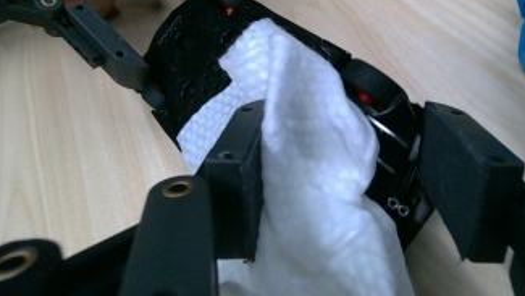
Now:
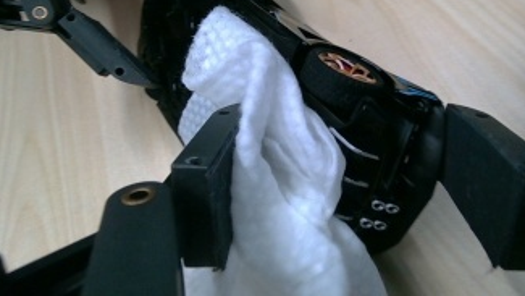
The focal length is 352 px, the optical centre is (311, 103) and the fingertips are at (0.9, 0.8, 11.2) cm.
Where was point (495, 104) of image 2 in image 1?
[460, 89]
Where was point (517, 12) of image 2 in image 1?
out of view
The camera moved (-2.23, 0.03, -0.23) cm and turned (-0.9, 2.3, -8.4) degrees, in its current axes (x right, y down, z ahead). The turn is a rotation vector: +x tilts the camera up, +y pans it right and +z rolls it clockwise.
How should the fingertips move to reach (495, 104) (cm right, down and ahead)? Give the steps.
In image 1: (460, 89)
Lens distortion: small
Without the rotation = (460, 89) rotated by (0.9, -2.3, 8.4) degrees = (445, 104)
Shift in x = 445 - 495 = -50 px
Pixels from centre = 445 - 311 = 134 px
Depth = (focal length × move right - pixels from centre × move ahead) / shift = (352 × (-2.23) - 134 × (-0.23)) / (-50) = (-784.96 - (-30.82)) / (-50) = -754.14 / (-50) = 15.1 cm
Right of the camera = (x - centre x) × depth / focal length = (495 - 311) × 15.1 / 352 = 7.9 cm
Down from the camera = (y - centre y) × depth / focal length = (104 - 103) × 15.1 / 352 = 0.0 cm
Offset = (right, down, depth) - fingertips = (7.9, 0.0, 15.1) - (0.9, 0.8, 11.2) = (7.0, -0.8, 3.9) cm
Would closing now pinch that exact spot? no
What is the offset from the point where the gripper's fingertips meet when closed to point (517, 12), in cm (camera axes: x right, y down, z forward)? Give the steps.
In image 1: out of view, so can't triangulate
Depth by eye ≈ 17.5 cm
Right of the camera = (x - centre x) × depth / focal length = (517 - 311) × 17.5 / 352 = 10.2 cm
Down from the camera = (y - centre y) × depth / focal length = (12 - 103) × 17.5 / 352 = -4.5 cm
Offset = (right, down, depth) - fingertips = (10.2, -4.5, 17.5) - (0.9, 0.8, 11.2) = (9.3, -5.3, 6.3) cm
Would closing now pinch that exact spot? no
